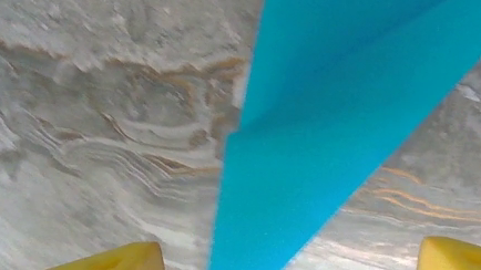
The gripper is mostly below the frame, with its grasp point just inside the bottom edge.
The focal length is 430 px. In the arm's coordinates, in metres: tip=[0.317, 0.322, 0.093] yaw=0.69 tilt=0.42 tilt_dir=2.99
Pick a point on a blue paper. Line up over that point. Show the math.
Blue paper: at (382, 13)
Where the gripper would land: (345, 167)
Offset right in the picture: about 0.012 m
Offset up in the picture: about 0.056 m
Picture right, in the arm's axes = (cos(yaw), sin(yaw)) = (cos(0.69), sin(0.69)) = (0.771, 0.637)
Picture up, in the arm's axes = (-sin(yaw), cos(yaw)) = (-0.637, 0.771)
Move = offset right * picture right + offset up * picture up = 0.012 * (0.771, 0.637) + 0.056 * (-0.637, 0.771) = (-0.026, 0.051) m
Goal = tip + move = (0.317, 0.322) + (-0.026, 0.051) = (0.291, 0.373) m
Distance to move = sqrt((-0.026)^2 + 0.051^2) = 0.057 m
Lined up before moving (within 0.02 m)? 0.057 >= 0.02, so no
